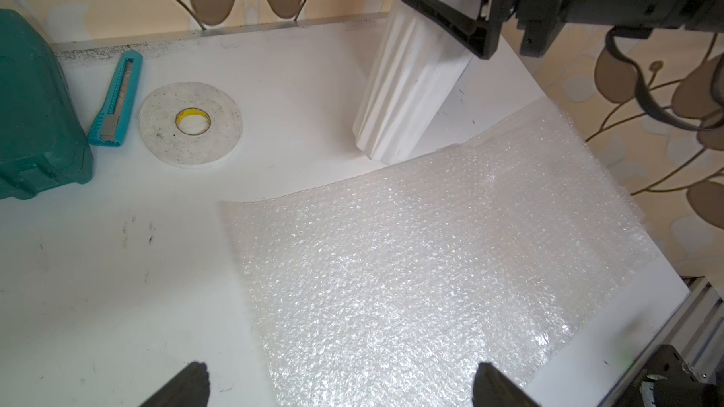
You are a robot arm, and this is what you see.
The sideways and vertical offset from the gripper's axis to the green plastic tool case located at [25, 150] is 11.5 in left and 1.3 in up.
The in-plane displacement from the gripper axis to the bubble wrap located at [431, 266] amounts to 4.9 in right and 5.0 in down.
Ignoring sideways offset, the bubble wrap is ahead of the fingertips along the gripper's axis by 9.5 in.
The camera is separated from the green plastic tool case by 9.7 in.
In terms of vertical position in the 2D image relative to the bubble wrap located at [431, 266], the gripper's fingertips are further down.
